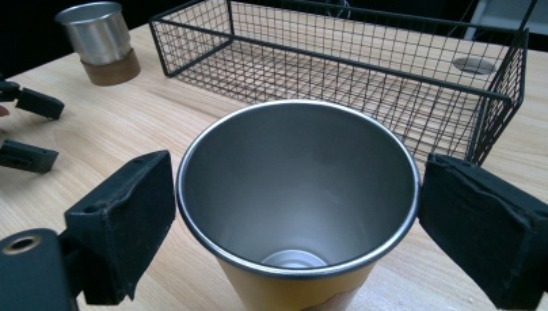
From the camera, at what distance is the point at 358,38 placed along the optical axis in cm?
46.9

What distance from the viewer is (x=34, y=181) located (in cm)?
26.8

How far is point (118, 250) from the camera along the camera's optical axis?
0.206 feet

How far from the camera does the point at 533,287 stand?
0.063 meters

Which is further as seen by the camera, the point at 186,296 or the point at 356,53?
the point at 356,53

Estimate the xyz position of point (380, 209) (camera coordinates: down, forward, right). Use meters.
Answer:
(0.020, 0.110, 0.040)

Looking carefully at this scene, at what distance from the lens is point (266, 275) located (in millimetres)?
69

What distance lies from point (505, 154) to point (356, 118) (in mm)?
232

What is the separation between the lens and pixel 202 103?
0.349m

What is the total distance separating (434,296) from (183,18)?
605 mm

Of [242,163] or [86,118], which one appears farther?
[86,118]

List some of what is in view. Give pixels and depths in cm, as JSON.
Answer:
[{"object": "brown-based cup", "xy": [101, 35], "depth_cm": 35.3}]

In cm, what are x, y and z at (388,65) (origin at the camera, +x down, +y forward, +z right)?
(-12.1, 39.8, 15.5)

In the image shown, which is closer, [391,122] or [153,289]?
[153,289]

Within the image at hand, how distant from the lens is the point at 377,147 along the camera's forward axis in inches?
4.25

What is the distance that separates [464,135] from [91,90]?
1.454 ft

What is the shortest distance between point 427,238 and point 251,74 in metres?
0.288

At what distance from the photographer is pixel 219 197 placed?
4.74 inches
